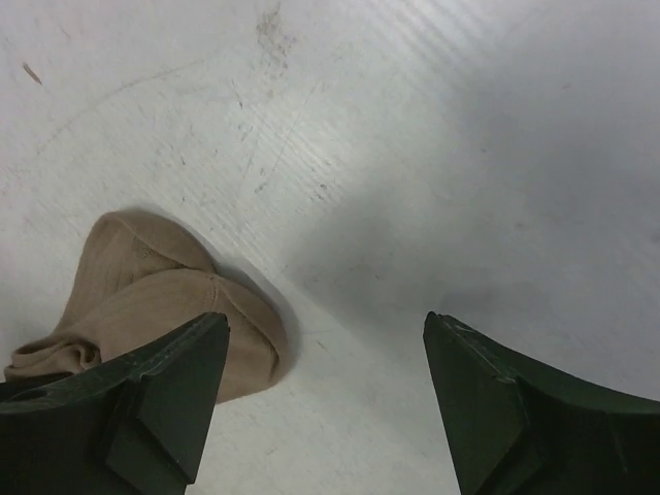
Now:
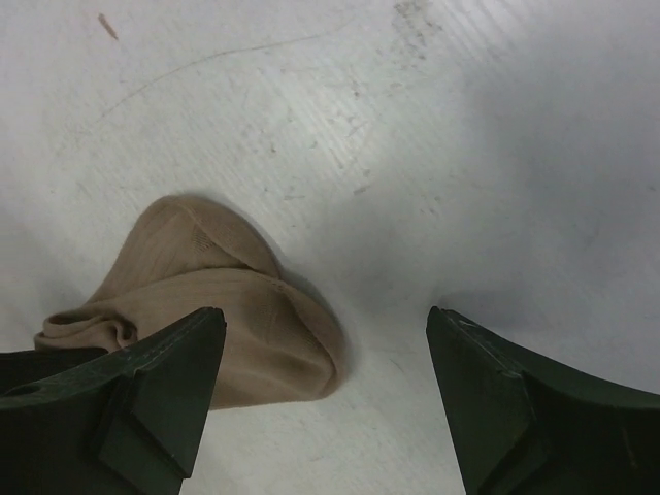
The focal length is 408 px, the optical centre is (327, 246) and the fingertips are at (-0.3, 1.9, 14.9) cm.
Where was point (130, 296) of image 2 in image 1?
[89, 317]
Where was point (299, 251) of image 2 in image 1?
[222, 248]
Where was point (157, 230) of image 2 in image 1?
[104, 248]
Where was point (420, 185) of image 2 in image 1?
[305, 176]
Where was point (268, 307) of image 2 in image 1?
[208, 302]
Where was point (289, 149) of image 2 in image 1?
[196, 160]
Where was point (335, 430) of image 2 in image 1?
[282, 419]
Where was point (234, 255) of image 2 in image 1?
[171, 257]
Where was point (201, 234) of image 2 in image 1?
[140, 244]
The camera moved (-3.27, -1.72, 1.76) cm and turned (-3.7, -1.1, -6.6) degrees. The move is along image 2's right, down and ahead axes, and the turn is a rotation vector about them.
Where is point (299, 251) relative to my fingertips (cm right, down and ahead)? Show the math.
Same point in image 1: (222, 248)
Lens distortion: small
Corrected for the turn = (222, 248) rotated by (3.7, 1.1, 6.6) degrees = (232, 210)
Parallax in x = 232 - 299 = -67 px
Pixels from centre = 232 - 327 = -95 px
Depth = (focal length · move right - pixels from centre · move ahead) / parallax = (408 · (-3.27) - (-95) · 1.76) / (-67) = (-1334.16 - (-167.2)) / (-67) = -1166.96 / (-67) = 17.4 cm
Right of the camera = (x - centre x) · depth / focal length = (299 - 327) · 17.4 / 408 = -1.2 cm
Down from the camera = (y - centre y) · depth / focal length = (251 - 246) · 17.4 / 408 = 0.2 cm
Offset = (right, down, depth) - fingertips = (-1.2, 0.2, 17.4) - (-0.3, 1.9, 14.9) = (-0.9, -1.7, 2.5) cm
Between the fingers? no
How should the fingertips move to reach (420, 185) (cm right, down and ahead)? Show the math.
Same point in image 1: (305, 176)
Lens distortion: small
Corrected for the turn = (305, 176) rotated by (3.7, 1.1, 6.6) degrees = (322, 147)
Parallax in x = 322 - 420 = -98 px
Pixels from centre = 322 - 327 = -5 px
Depth = (focal length · move right - pixels from centre · move ahead) / parallax = (408 · (-3.27) - (-5) · 1.76) / (-98) = (-1334.16 - (-8.8)) / (-98) = -1325.36 / (-98) = 13.5 cm
Right of the camera = (x - centre x) · depth / focal length = (420 - 327) · 13.5 / 408 = 3.1 cm
Down from the camera = (y - centre y) · depth / focal length = (185 - 246) · 13.5 / 408 = -2.0 cm
Offset = (right, down, depth) - fingertips = (3.1, -2.0, 13.5) - (-0.3, 1.9, 14.9) = (3.4, -3.9, -1.4) cm
Between the fingers? no
